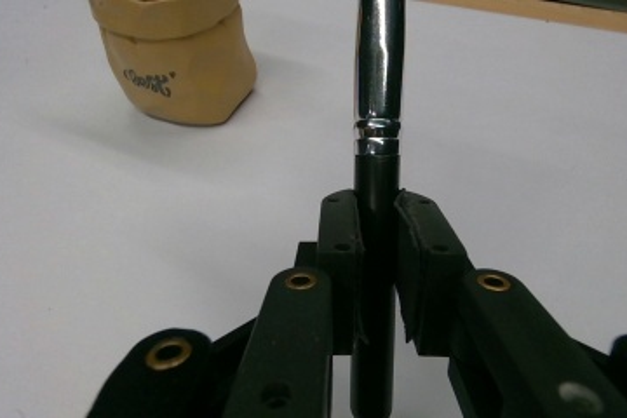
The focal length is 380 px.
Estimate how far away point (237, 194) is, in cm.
20.1
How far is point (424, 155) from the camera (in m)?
0.21
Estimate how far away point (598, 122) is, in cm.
22.9
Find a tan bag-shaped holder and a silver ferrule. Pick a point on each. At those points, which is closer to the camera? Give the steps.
Tan bag-shaped holder: pixel (180, 58), depth ≈ 19.9 cm
Silver ferrule: pixel (380, 42), depth ≈ 8.0 cm
Compare the depths: 8.0 < 19.9
Closer to the camera: silver ferrule
